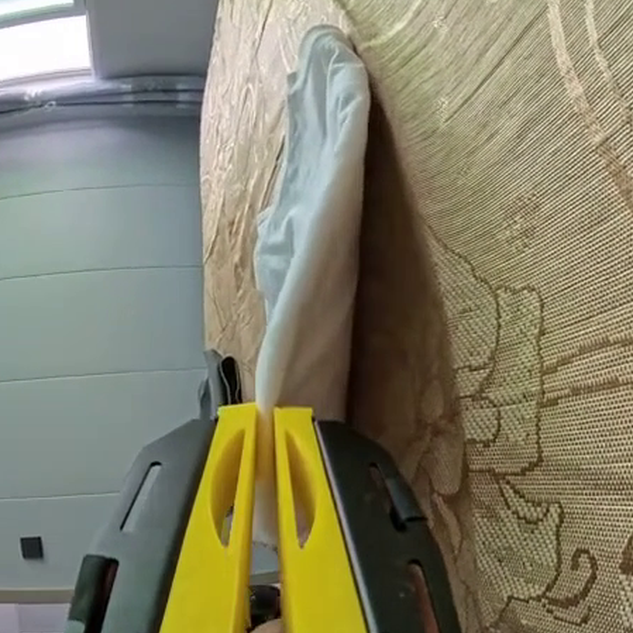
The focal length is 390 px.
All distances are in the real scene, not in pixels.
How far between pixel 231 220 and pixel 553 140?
104.5 centimetres

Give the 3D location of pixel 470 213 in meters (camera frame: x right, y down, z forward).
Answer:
(0.114, -0.081, 0.289)

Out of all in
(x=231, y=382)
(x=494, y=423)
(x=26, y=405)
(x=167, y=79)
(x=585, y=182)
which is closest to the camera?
(x=585, y=182)

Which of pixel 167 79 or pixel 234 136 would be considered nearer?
pixel 234 136

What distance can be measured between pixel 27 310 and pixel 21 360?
1.068ft

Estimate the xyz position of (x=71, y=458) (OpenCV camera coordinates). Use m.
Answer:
(-1.436, 0.765, 1.901)

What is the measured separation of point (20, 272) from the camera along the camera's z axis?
2.168 meters

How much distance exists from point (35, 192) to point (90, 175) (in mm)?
414

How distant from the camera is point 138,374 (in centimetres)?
219.9

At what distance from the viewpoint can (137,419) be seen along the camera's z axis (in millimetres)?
2107

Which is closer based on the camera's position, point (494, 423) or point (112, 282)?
point (494, 423)

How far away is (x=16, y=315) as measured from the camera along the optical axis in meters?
2.073

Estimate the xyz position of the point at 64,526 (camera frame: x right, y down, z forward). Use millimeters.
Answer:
(-1473, 1147, 1748)

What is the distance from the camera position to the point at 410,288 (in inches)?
13.84

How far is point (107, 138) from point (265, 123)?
8.445ft

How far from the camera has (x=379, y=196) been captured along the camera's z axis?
0.403 m

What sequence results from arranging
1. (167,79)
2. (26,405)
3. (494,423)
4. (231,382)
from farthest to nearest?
(167,79), (26,405), (231,382), (494,423)

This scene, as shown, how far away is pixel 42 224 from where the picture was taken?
2319mm

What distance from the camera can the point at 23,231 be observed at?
7.412 feet

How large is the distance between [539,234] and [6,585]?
2.823m

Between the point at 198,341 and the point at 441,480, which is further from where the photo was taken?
the point at 198,341

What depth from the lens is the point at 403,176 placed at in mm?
367

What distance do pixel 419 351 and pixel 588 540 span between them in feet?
0.659
